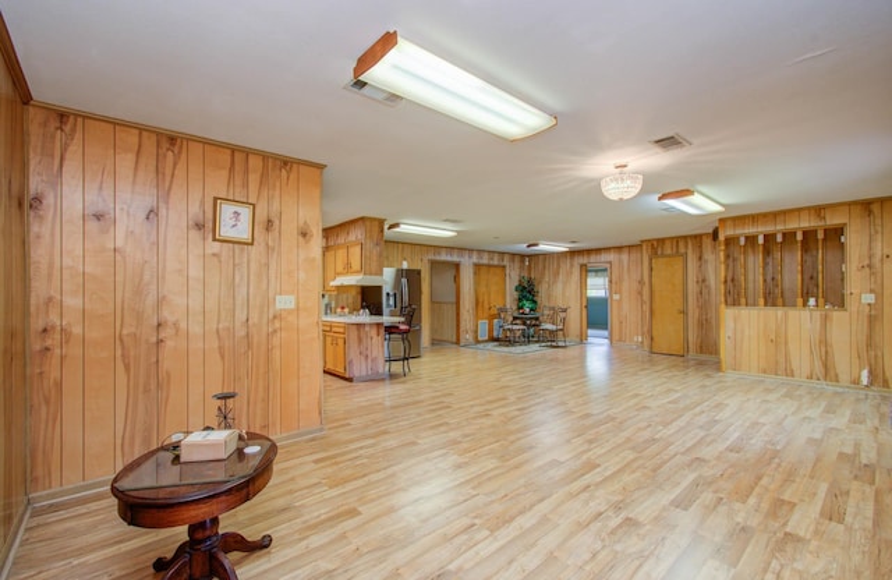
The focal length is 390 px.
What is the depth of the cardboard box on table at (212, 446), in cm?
176.0
